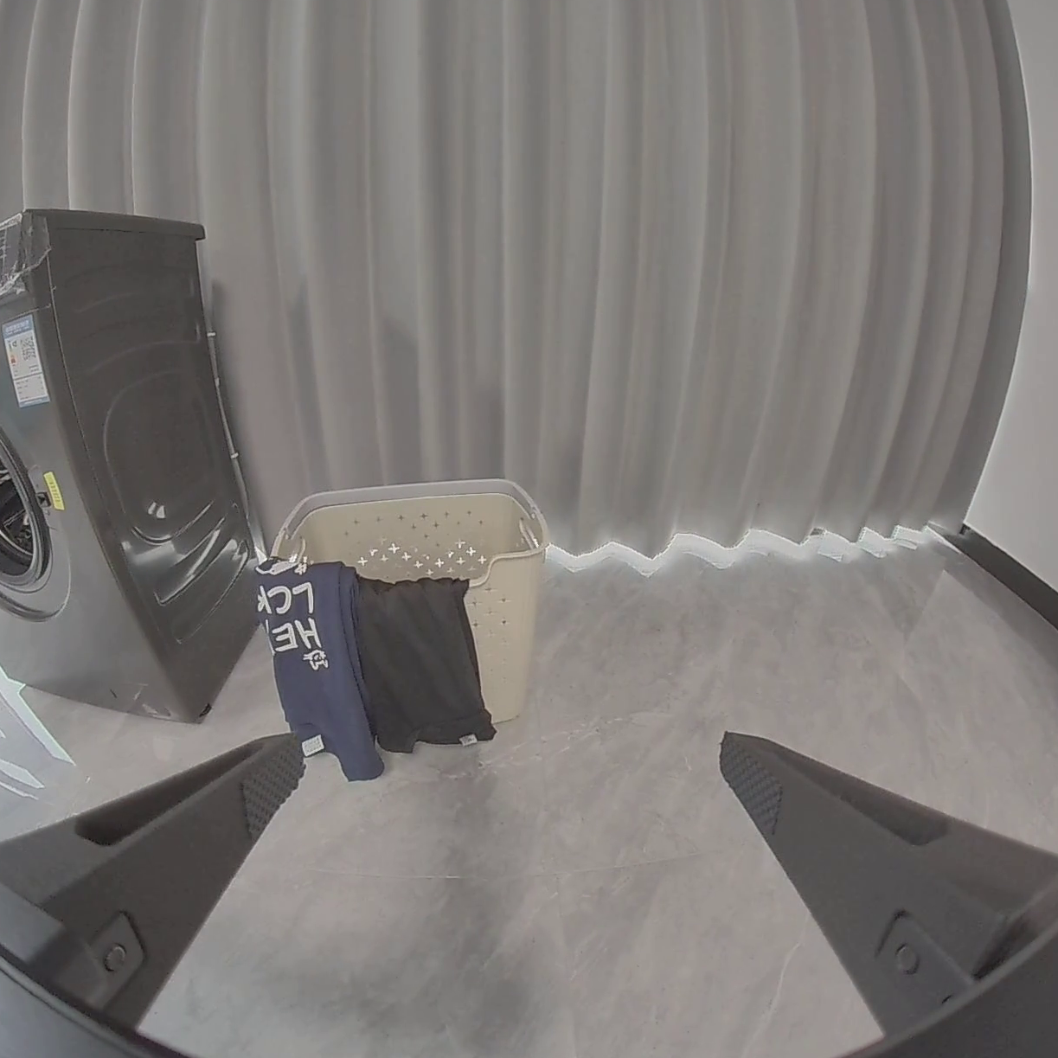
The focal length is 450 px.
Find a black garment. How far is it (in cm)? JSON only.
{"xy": [415, 639], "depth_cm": 55.3}
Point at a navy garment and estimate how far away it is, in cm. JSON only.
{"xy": [305, 607], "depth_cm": 51.5}
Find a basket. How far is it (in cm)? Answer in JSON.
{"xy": [484, 534], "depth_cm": 81.8}
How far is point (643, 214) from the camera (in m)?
0.82
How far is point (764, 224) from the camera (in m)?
0.83
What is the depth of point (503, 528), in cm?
81.5
